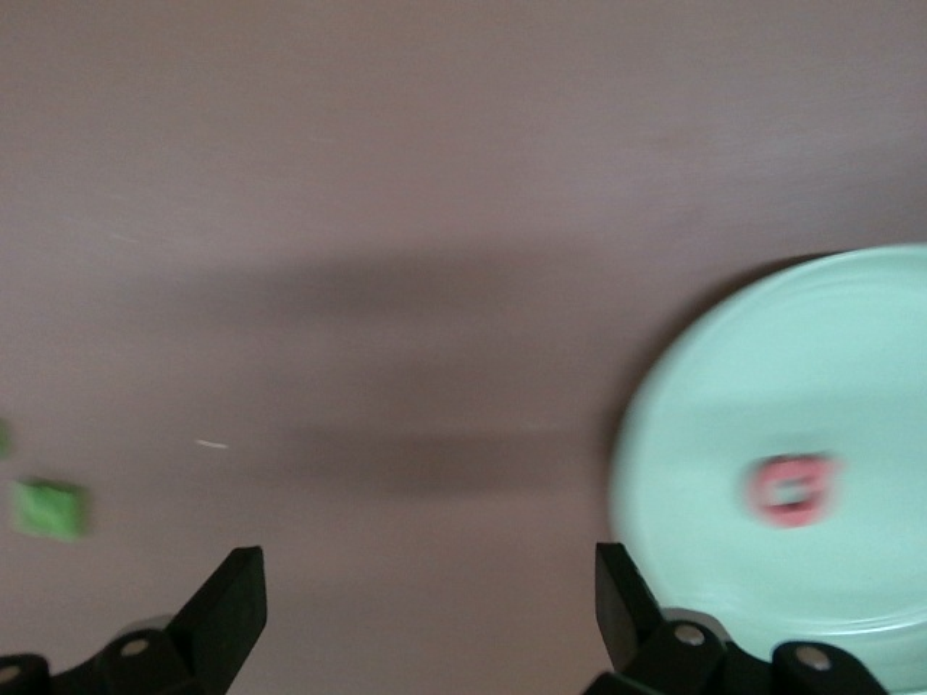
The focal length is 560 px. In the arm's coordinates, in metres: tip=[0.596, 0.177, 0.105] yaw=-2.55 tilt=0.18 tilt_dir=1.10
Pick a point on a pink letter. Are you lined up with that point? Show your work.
Pink letter: at (790, 488)
Where the gripper would land: (477, 429)
Gap right in the image: about 0.140 m
Gap up in the image: about -0.019 m
Image right, in the arm's axes = (cos(yaw), sin(yaw)) = (cos(-2.55), sin(-2.55)) = (-0.830, -0.558)
Image up, in the arm's axes = (-sin(yaw), cos(yaw)) = (0.558, -0.830)
Move = gap right * image right + gap up * image up = 0.140 * (-0.830, -0.558) + (-0.019) * (0.558, -0.830) = (-0.127, -0.062) m
Goal = tip + move = (0.596, 0.177) + (-0.127, -0.062) = (0.469, 0.115) m
Distance to move = sqrt((-0.127)^2 + (-0.062)^2) = 0.141 m
Lined up (within 0.02 m)? 0.141 >= 0.02, so no
